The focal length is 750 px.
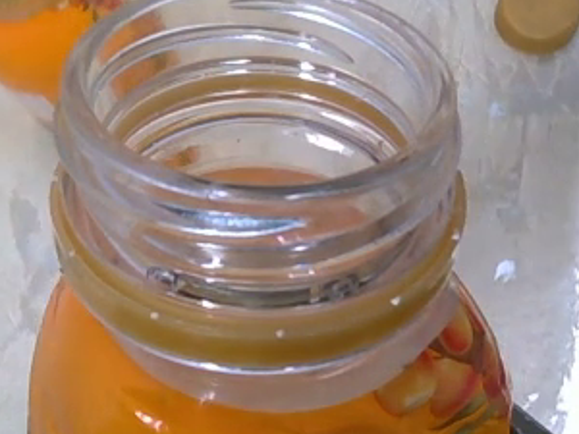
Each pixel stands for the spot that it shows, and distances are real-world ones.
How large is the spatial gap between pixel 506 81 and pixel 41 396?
0.310m

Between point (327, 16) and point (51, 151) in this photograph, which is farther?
point (51, 151)

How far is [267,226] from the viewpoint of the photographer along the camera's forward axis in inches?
2.42

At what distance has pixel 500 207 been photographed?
0.333 m

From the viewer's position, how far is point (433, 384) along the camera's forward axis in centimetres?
8.1

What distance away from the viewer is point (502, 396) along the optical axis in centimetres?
9.4

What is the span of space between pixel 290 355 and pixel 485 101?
0.306m

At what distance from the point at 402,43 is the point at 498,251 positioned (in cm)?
26.3

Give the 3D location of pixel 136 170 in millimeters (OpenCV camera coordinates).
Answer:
(-12, -4, 62)

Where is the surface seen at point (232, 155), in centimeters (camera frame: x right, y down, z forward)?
(-0.6, -0.7, 8.9)

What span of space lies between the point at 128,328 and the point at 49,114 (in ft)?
0.921

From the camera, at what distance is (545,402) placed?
303 mm

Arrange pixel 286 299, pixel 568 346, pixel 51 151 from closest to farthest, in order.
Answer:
1. pixel 286 299
2. pixel 568 346
3. pixel 51 151

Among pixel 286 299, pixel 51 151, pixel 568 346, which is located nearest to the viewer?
pixel 286 299

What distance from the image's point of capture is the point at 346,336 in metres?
0.068

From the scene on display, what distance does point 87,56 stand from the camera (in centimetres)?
7.5

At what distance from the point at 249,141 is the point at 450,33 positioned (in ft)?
0.980

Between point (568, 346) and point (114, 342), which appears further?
point (568, 346)

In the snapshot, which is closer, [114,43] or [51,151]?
[114,43]

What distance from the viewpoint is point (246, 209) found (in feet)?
0.199

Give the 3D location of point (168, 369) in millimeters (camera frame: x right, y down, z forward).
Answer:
(-11, 14, 71)

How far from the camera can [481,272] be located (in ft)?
1.064

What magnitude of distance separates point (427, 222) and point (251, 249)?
0.017 meters
